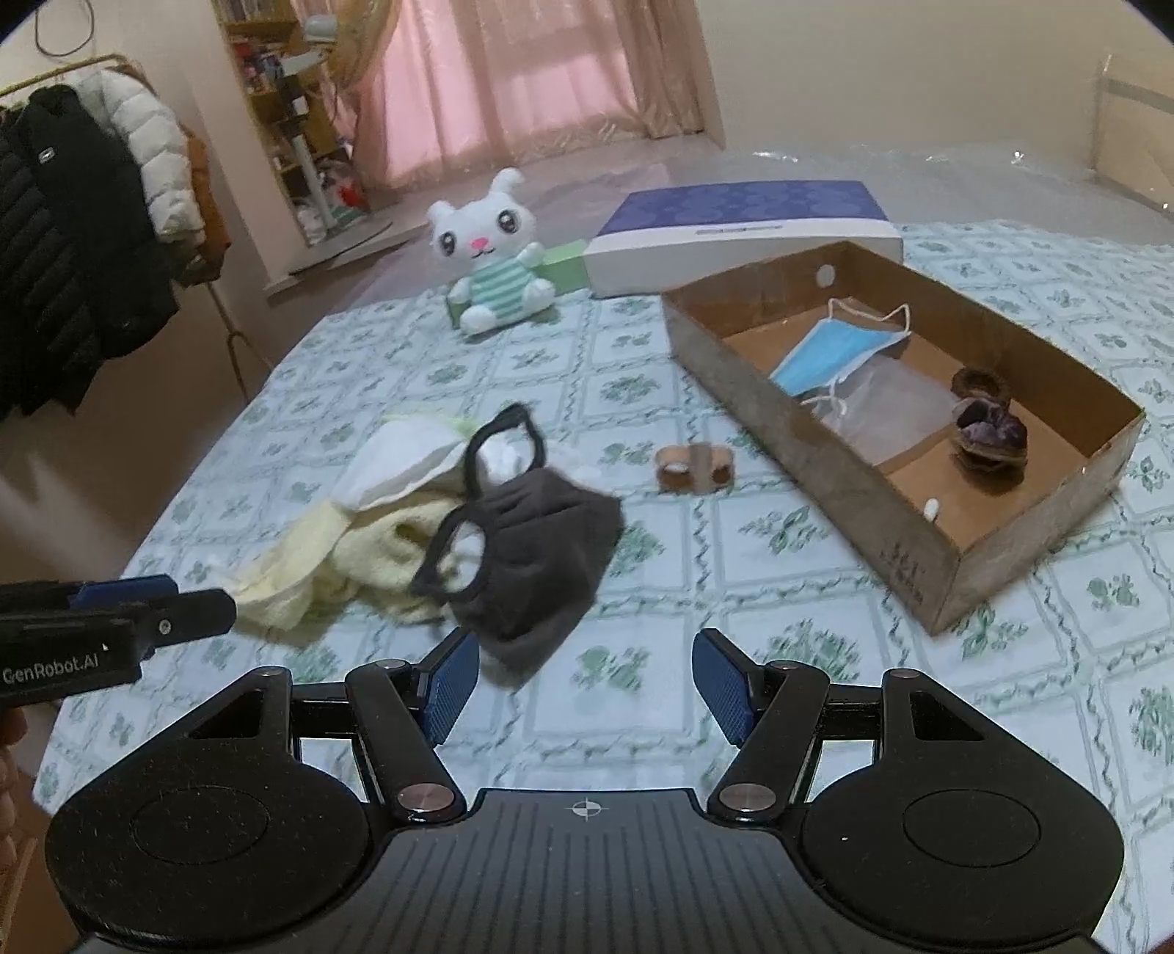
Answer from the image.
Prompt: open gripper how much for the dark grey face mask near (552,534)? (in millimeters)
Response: 87

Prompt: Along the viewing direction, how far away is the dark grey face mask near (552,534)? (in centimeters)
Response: 27.6

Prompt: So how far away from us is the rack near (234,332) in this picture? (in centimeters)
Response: 139.0

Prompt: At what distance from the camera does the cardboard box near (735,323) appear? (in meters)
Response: 0.472

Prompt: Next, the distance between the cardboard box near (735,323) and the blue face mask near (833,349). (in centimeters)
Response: 9.7

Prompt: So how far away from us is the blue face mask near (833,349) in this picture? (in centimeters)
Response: 41.9

